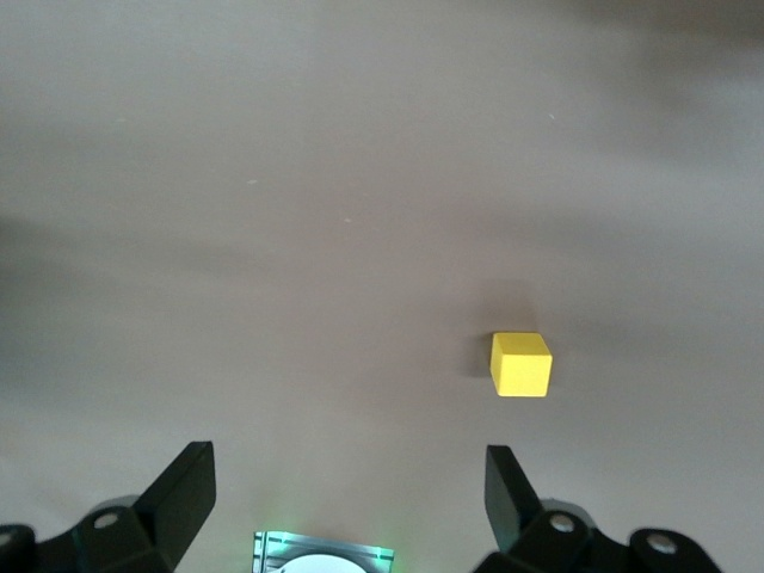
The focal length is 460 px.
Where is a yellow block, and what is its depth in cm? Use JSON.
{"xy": [521, 357], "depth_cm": 46.3}
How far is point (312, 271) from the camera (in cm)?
48.5
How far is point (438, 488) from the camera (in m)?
0.598
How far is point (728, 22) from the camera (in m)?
0.384
